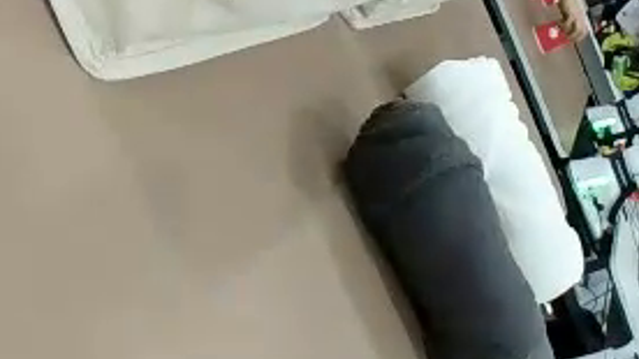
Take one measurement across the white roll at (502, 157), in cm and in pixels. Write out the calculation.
Physical size: about 21.0 cm
Edges: (443, 64), (580, 279)
Apparent size = sqrt((580 - 443)^2 + (279 - 64)^2) = 255 px
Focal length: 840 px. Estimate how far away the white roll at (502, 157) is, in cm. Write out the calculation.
Depth = focal length * physical size / apparent size = 840 * 21.0 / 255 = 69.2 cm
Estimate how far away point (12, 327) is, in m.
0.243
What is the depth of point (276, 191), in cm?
42.5
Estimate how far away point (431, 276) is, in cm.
50.6
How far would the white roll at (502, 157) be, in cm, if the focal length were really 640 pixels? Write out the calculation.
Depth = focal length * physical size / apparent size = 640 * 21.0 / 255 = 52.7 cm
